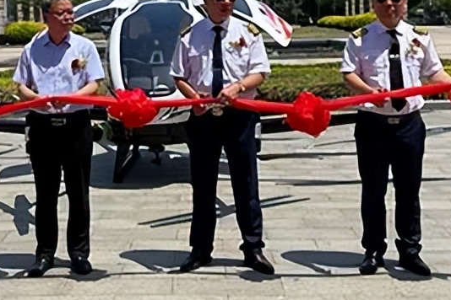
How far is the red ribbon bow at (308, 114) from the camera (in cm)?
589.5
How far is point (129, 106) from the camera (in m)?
5.91
